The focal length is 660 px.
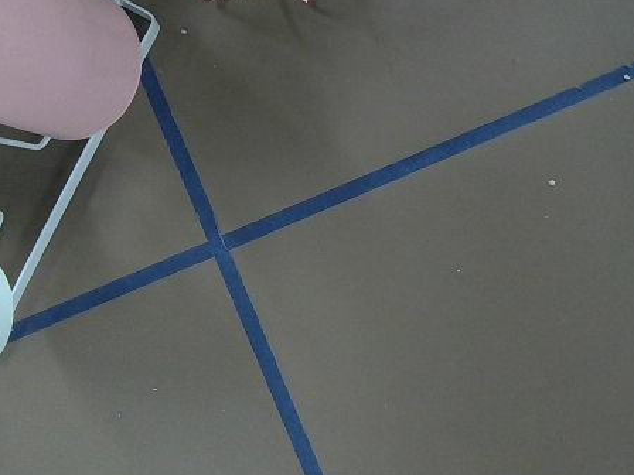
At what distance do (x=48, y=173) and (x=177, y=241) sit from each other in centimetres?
8.7

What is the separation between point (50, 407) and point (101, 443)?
0.120 ft

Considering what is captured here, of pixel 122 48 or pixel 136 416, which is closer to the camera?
pixel 122 48

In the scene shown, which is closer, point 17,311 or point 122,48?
point 122,48

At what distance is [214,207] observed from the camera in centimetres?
38.9

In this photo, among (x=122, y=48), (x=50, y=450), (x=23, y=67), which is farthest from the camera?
(x=50, y=450)

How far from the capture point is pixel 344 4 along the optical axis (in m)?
0.39

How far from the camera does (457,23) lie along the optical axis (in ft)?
1.29

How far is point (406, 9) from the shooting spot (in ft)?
1.29

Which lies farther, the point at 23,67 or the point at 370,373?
the point at 370,373

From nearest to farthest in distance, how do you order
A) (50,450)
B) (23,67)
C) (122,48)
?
1. (23,67)
2. (122,48)
3. (50,450)

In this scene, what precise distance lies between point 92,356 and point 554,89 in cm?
31.6

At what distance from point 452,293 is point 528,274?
0.151 ft

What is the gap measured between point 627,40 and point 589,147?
69 millimetres

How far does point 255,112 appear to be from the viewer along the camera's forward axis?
390 mm

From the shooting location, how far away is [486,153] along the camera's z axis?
0.39 meters

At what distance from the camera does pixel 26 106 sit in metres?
0.28

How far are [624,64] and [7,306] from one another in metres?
0.36

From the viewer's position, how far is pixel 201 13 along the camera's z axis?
390mm

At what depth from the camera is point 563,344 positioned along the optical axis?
0.39 m

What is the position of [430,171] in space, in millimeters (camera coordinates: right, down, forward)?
(67, -39, 392)

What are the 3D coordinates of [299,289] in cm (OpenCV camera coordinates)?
(-1.1, 3.0, 38.9)

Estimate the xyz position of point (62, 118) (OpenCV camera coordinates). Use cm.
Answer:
(-11.7, -5.5, 29.8)
